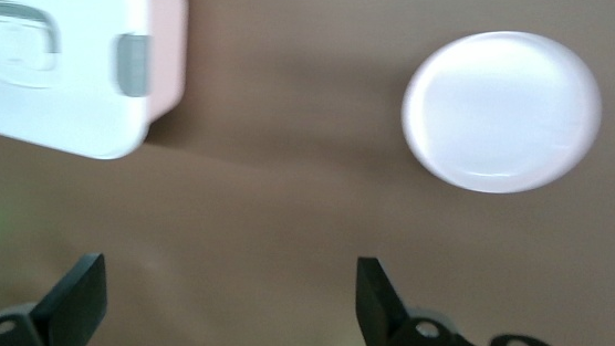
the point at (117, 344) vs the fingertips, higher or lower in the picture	Lower
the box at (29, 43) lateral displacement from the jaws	Left: 0.252 metres
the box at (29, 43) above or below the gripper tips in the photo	Above
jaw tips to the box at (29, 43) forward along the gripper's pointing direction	0.335 metres
